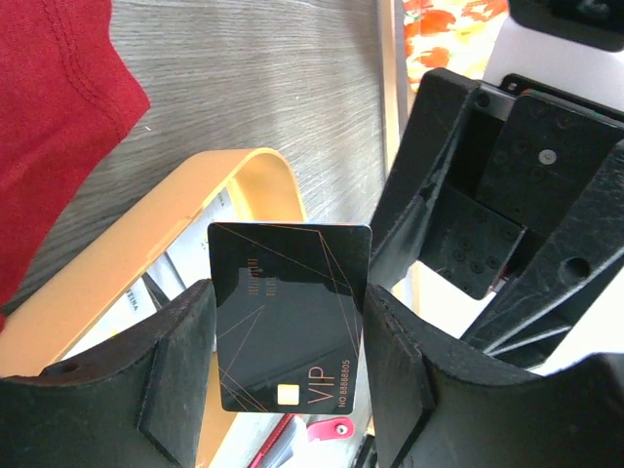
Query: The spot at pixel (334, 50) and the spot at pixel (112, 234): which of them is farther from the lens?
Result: The spot at pixel (334, 50).
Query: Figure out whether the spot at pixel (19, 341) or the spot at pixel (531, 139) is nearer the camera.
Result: The spot at pixel (19, 341), it seems.
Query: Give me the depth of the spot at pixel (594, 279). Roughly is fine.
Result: Around 156 mm.
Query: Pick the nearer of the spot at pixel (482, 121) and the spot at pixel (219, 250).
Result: The spot at pixel (219, 250) is closer to the camera.
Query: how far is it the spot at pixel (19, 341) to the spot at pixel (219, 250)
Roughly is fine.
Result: I get 65 mm.
